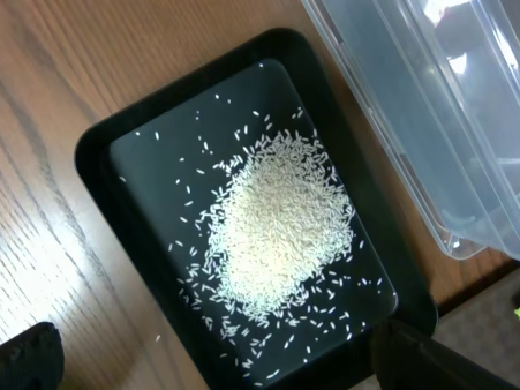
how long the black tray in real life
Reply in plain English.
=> Roughly 29.0 centimetres at its longest.
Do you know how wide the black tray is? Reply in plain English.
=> It's about 19.7 centimetres across.
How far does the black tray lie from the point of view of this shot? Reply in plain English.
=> Somewhere near 30.0 centimetres.
